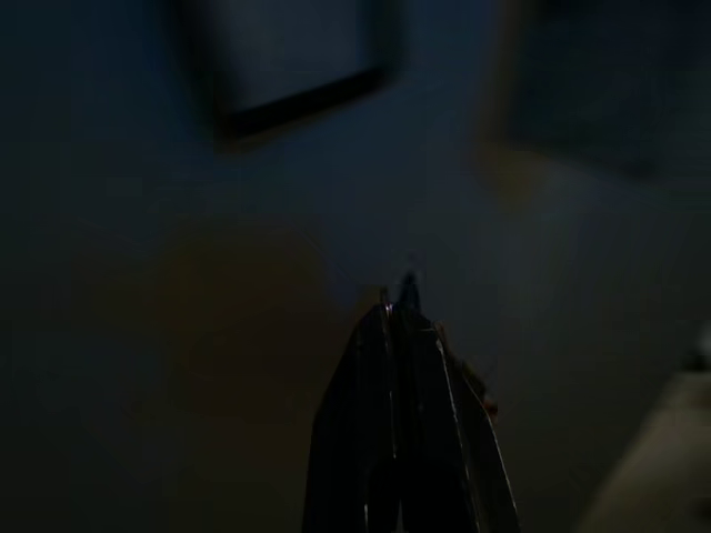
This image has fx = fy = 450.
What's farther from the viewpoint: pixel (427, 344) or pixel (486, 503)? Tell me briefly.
Pixel (427, 344) is the farther one.
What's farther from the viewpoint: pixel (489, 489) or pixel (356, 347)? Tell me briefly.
Pixel (356, 347) is the farther one.
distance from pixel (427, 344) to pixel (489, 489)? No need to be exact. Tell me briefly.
1 inch or so.
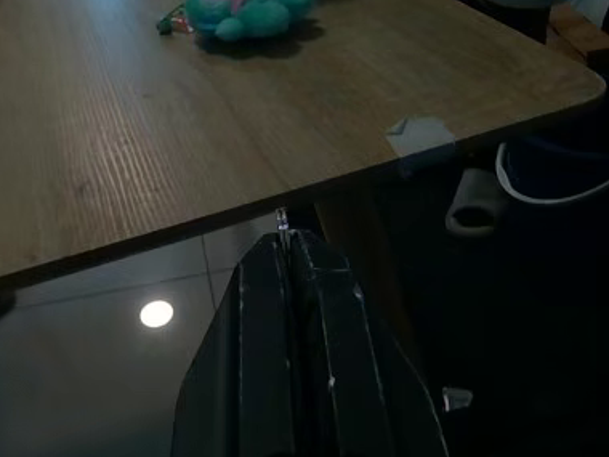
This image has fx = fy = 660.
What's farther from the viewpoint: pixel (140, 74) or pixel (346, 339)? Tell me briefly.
Pixel (140, 74) is the farther one.
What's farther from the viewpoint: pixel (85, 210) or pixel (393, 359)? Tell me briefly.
Pixel (85, 210) is the farther one.
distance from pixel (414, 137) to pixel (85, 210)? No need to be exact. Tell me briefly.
7 inches or so.
